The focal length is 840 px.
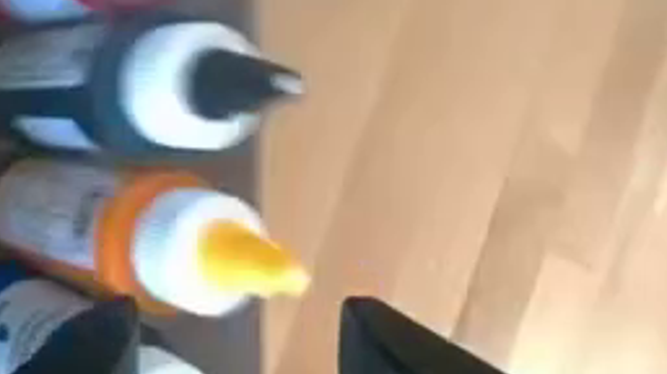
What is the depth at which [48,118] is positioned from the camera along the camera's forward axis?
207 mm

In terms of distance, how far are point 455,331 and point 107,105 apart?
24.4 centimetres

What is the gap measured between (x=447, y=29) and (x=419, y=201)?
0.071m

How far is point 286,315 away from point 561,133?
0.173 meters

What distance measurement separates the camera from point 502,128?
39.1 cm

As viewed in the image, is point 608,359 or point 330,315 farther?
point 608,359

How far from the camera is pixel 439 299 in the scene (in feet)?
1.245

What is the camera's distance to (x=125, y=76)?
0.586 ft

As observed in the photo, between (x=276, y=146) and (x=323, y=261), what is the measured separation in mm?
52

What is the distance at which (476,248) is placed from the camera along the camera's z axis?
1.281 feet

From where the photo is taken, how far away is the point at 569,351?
45.0 centimetres

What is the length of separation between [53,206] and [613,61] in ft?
1.026

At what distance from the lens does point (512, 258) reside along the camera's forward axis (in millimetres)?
409

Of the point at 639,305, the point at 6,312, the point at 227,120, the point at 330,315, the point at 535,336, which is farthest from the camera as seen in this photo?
the point at 639,305

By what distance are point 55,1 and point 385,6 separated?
6.36 inches

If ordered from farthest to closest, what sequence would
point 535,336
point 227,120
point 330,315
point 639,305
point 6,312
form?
point 639,305, point 535,336, point 330,315, point 6,312, point 227,120

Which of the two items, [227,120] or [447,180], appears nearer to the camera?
[227,120]

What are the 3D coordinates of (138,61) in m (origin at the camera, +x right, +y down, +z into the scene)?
(-0.042, -0.027, 0.178)

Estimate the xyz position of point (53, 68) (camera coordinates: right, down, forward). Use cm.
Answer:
(-7.0, -3.0, 20.1)

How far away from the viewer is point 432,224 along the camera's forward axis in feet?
1.211

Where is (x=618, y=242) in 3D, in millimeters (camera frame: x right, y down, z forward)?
(143, 29, 466)

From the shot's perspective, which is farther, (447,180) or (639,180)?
(639,180)

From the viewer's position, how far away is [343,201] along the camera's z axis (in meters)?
0.334
